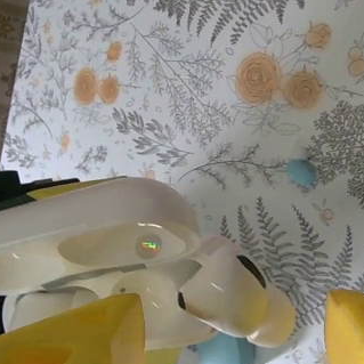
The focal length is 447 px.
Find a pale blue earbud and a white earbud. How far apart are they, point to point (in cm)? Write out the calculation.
Pale blue earbud: at (301, 172), depth ≈ 31.1 cm
White earbud: at (228, 296), depth ≈ 10.1 cm
Difference in the image plane ≈ 5.3 cm
Depth difference = 31.1 − 10.1 = 21.0 cm
Distance = √(difference in the image plane² + depth difference²) = √(5.3² + 21.0²) = 21.7 cm
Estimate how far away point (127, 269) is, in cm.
9.9
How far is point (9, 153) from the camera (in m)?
0.562
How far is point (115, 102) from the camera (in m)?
0.446
